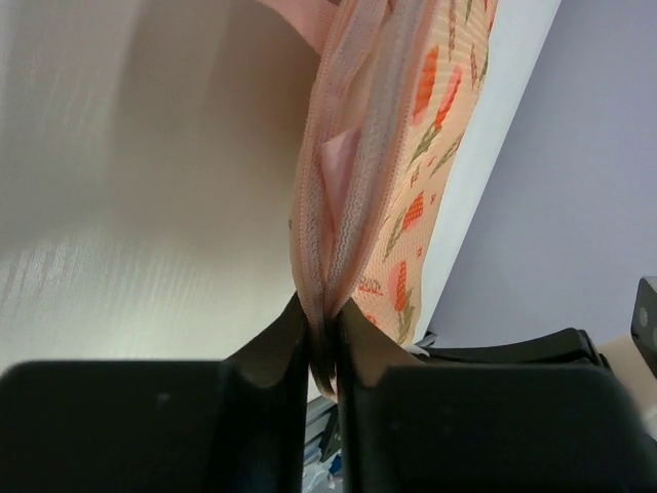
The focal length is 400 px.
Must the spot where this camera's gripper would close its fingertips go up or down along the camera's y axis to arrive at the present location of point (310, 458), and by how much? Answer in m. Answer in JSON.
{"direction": "down", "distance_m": 0.197}

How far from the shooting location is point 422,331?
655 millimetres

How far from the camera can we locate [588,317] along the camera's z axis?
2.147 ft

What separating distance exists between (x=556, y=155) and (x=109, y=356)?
736 mm

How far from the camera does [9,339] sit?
0.129m

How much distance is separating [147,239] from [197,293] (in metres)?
0.043

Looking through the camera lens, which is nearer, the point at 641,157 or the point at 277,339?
the point at 277,339

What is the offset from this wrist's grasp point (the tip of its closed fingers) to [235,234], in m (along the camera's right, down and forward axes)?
(-0.043, -0.025, 0.050)

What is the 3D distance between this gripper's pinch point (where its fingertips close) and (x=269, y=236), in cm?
8.2

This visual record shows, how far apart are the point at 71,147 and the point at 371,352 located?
0.359ft

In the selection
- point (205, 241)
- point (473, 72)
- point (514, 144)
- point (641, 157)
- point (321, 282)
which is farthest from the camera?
point (514, 144)

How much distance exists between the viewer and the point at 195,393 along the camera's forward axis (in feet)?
0.112

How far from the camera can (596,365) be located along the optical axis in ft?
0.704

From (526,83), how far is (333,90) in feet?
2.027

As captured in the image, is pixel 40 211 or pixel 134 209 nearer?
pixel 40 211

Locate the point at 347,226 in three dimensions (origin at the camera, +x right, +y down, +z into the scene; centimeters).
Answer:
(0.5, -0.6, 11.6)

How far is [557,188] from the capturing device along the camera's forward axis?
2.240 feet

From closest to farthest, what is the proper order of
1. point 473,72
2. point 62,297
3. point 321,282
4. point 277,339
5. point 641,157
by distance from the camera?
point 277,339 → point 321,282 → point 62,297 → point 473,72 → point 641,157

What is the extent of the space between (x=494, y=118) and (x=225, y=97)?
469mm

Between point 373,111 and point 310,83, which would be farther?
point 310,83

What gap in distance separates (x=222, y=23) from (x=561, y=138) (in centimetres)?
69.7

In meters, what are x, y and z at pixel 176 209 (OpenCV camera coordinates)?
(-0.063, -0.016, 0.164)

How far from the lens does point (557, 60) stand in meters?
0.687

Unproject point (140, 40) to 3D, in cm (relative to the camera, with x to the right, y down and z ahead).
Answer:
(-6.1, -6.7, 12.7)

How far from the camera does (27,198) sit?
0.118m

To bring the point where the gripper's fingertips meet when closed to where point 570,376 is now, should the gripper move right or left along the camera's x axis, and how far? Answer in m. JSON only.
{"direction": "right", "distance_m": 0.024}

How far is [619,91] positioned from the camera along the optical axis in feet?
2.111
